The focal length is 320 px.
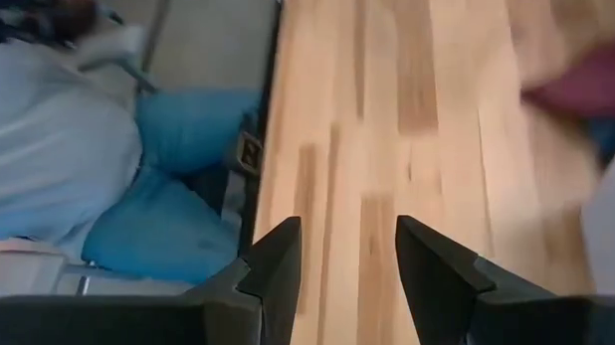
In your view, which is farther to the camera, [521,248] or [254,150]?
[254,150]

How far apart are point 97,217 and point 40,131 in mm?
225

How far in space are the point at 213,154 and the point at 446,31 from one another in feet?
2.237

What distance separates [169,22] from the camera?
2228mm

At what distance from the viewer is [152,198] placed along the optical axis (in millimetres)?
838

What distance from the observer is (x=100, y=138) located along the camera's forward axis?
2.570 ft

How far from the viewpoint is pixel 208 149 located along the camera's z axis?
2.943 ft

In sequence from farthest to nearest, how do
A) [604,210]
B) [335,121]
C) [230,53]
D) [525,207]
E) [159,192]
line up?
[230,53] → [159,192] → [335,121] → [525,207] → [604,210]

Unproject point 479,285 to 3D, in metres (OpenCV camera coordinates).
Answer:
(0.033, 0.022, 0.062)

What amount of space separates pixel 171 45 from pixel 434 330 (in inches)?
94.61

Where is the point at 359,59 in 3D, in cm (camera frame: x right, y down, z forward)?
(7.2, -15.6, 44.4)

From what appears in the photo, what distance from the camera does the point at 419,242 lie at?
8.6 cm

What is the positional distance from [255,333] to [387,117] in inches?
14.43

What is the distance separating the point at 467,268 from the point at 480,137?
0.321 meters

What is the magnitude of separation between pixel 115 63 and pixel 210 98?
303mm

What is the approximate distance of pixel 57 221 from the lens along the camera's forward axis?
0.726 meters

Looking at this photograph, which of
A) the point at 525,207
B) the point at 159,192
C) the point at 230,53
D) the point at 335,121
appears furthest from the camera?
the point at 230,53

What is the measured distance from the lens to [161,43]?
218.3 centimetres

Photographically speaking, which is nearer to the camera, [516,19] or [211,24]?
[516,19]

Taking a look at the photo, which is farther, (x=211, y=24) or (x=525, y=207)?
(x=211, y=24)

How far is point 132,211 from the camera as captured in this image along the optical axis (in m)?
0.808

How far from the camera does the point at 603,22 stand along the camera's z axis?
1.089 feet

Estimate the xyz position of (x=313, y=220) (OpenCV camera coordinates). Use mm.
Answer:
(8, 58, 391)
